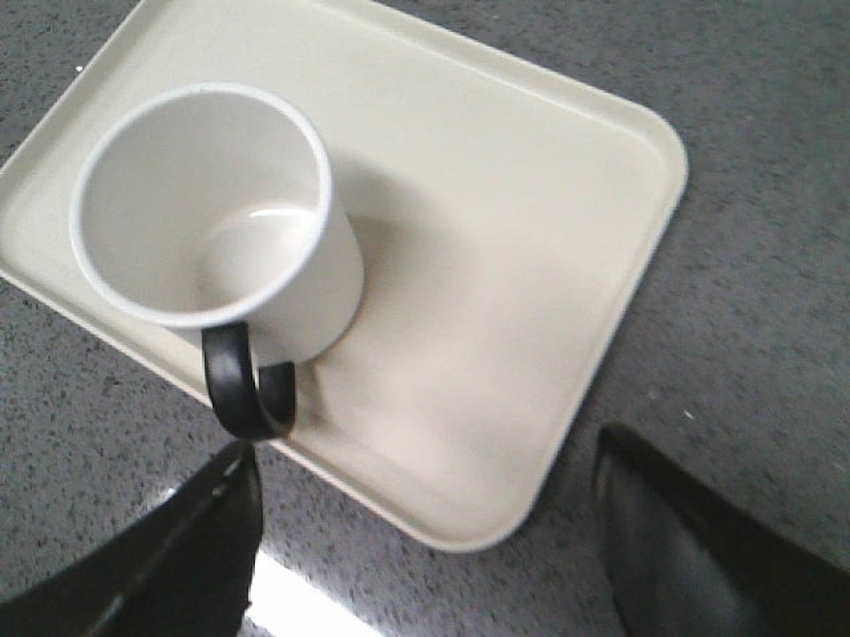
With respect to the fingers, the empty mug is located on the left.
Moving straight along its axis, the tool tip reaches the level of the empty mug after 21.9 centimeters.
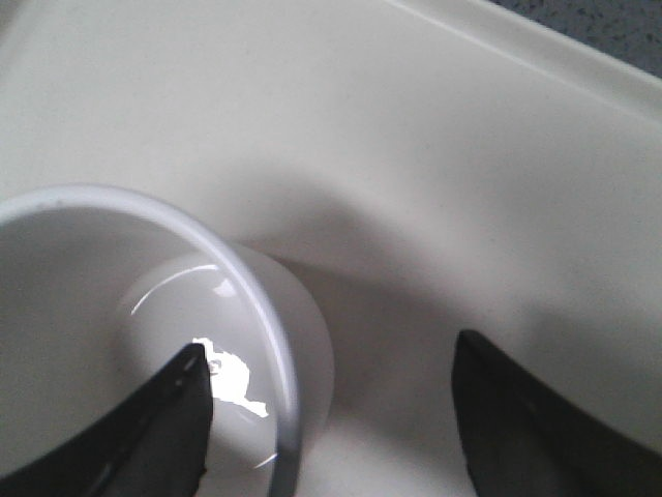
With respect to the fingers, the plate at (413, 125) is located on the right.
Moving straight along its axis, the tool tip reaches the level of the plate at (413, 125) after 8.7 centimeters.
